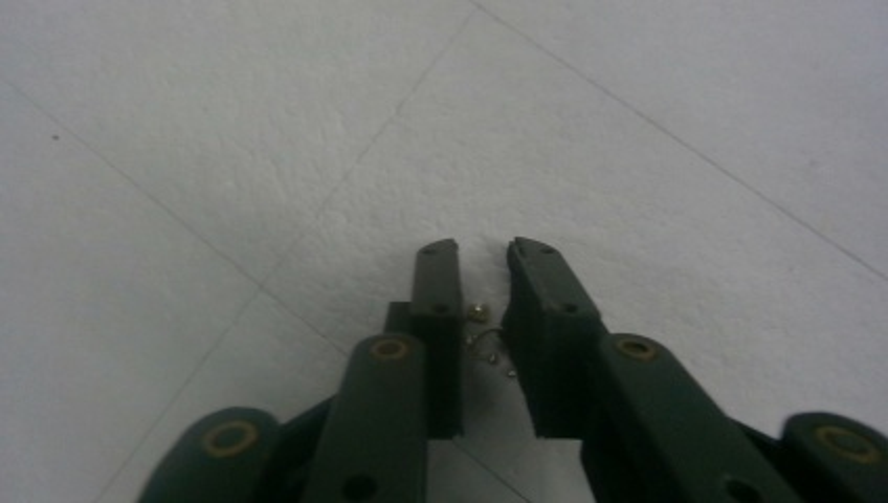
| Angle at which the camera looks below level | 84° |
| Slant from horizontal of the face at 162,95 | 0° |
